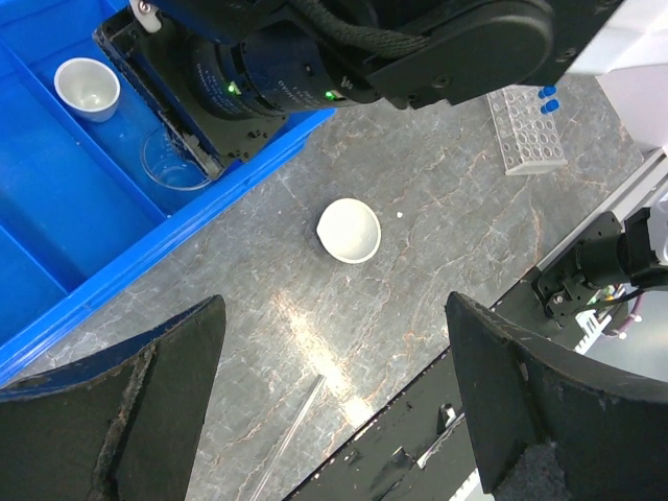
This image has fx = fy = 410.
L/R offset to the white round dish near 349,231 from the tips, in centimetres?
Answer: right: 1.2
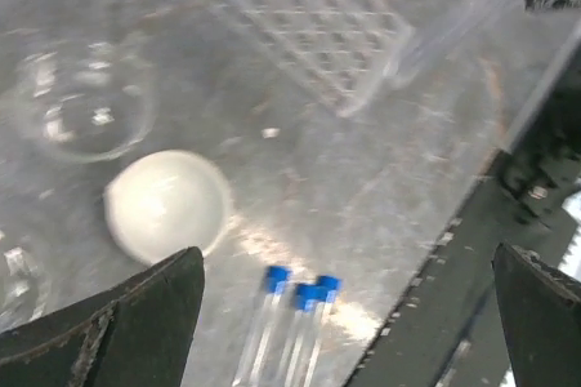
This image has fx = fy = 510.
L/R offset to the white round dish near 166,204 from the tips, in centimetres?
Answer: left: 10.6
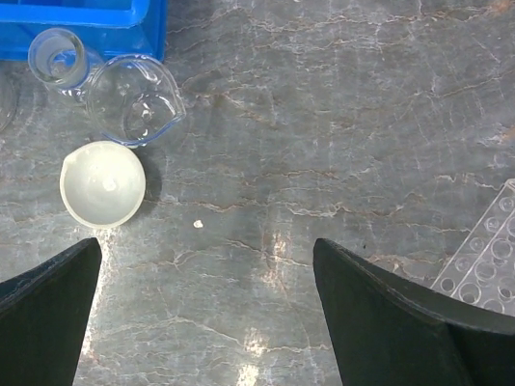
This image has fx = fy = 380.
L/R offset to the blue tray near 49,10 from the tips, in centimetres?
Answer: left: 9.1
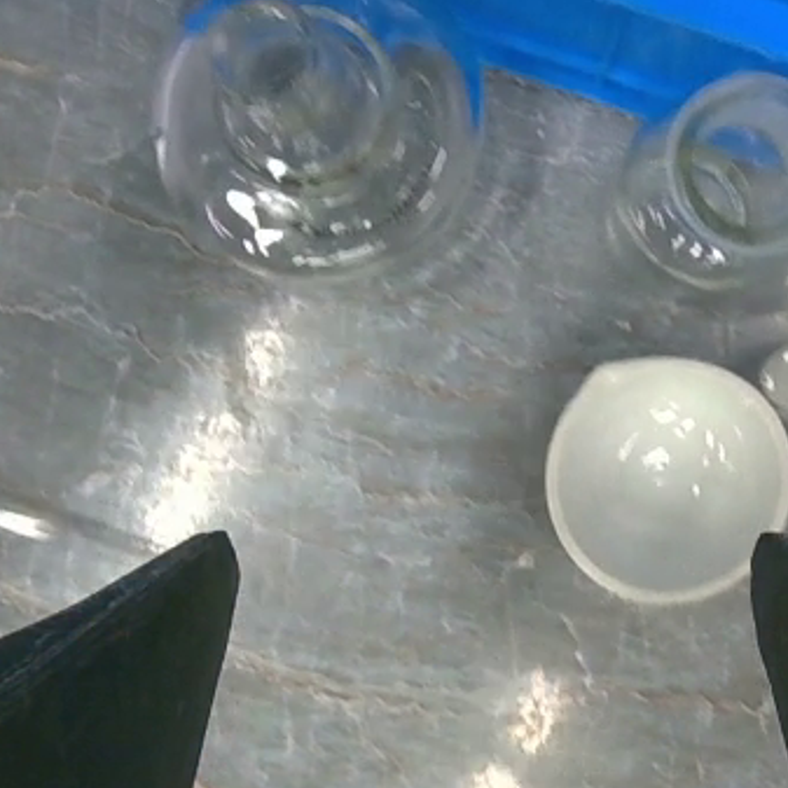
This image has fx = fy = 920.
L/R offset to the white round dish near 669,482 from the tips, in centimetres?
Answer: right: 4.8
